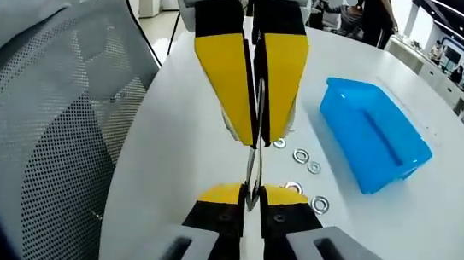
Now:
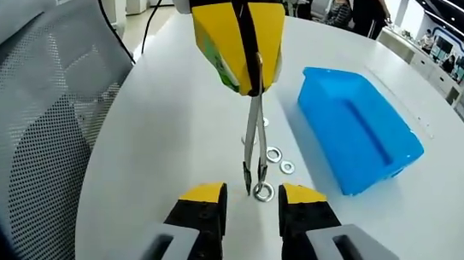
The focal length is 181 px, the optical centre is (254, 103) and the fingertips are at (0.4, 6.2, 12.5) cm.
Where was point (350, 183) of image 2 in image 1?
[368, 183]
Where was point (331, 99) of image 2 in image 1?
[349, 107]
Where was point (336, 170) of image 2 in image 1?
[355, 170]
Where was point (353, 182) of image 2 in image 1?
[370, 182]
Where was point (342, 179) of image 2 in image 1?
[361, 179]
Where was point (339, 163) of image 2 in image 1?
[359, 164]
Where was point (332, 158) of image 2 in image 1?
[353, 160]
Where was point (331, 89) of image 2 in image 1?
[350, 98]
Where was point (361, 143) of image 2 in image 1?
[376, 148]
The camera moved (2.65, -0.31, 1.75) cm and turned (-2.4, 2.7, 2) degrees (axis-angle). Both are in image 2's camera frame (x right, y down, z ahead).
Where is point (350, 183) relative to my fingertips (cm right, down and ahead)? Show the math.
Match in image 1: (368, 183)
Lens distortion: too large to triangulate
Depth ≈ 14.1 cm
Right of the camera ≈ 9.1 cm
Down from the camera ≈ 7.6 cm
From the fingertips = (right, down, depth) - fingertips = (9.1, 7.6, 14.1) - (0.4, 6.2, 12.5) = (8.7, 1.4, 1.6) cm
Between the fingers? no
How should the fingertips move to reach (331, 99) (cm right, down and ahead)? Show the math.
Match in image 1: (349, 107)
Lens distortion: too large to triangulate
Depth ≈ 18.1 cm
Right of the camera ≈ 8.2 cm
Down from the camera ≈ -0.5 cm
From the fingertips = (right, down, depth) - fingertips = (8.2, -0.5, 18.1) - (0.4, 6.2, 12.5) = (7.8, -6.7, 5.6) cm
Between the fingers? no
